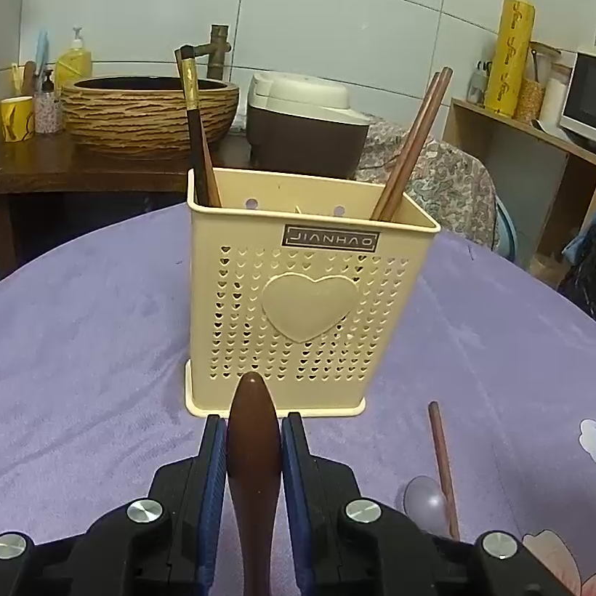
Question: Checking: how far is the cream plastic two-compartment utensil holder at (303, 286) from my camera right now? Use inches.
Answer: ~9.7 in.

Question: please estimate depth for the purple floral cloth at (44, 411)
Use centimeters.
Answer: ~28.1 cm.

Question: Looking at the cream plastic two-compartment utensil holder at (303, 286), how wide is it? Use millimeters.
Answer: ~128 mm.

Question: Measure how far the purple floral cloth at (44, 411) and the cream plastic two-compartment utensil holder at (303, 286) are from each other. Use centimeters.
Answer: ~19.5 cm.

